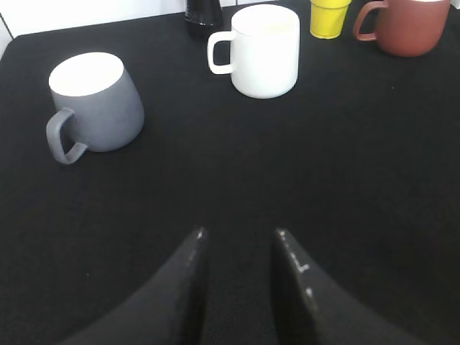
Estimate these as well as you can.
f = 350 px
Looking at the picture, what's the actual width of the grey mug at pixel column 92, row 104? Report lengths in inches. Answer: Roughly 3.5 in
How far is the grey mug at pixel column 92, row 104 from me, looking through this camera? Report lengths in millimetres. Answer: Roughly 355 mm
